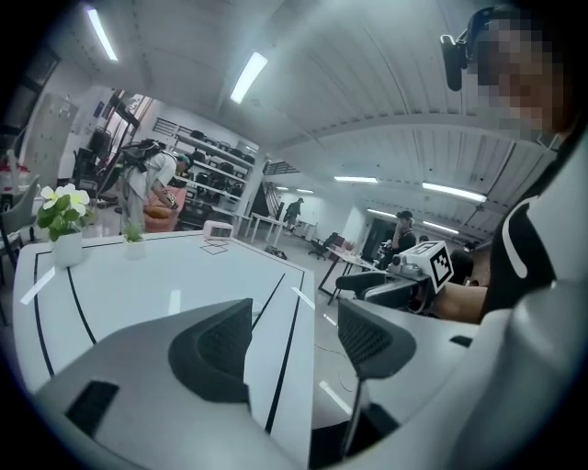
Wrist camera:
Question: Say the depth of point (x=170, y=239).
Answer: 0.402 m

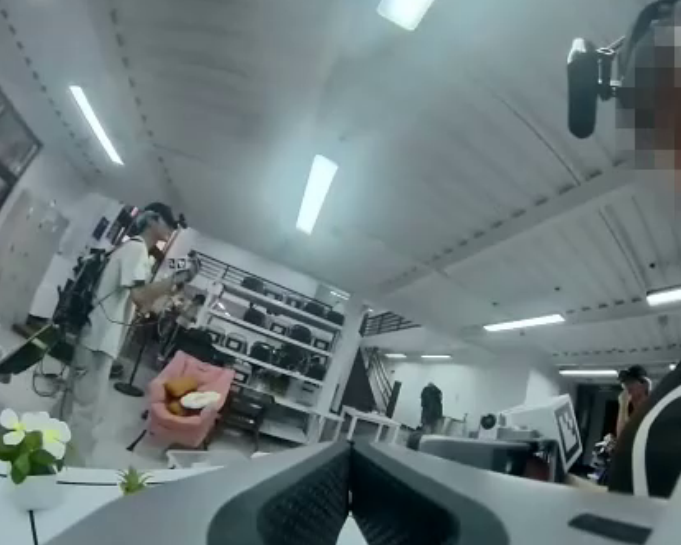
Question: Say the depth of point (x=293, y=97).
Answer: 1.811 m

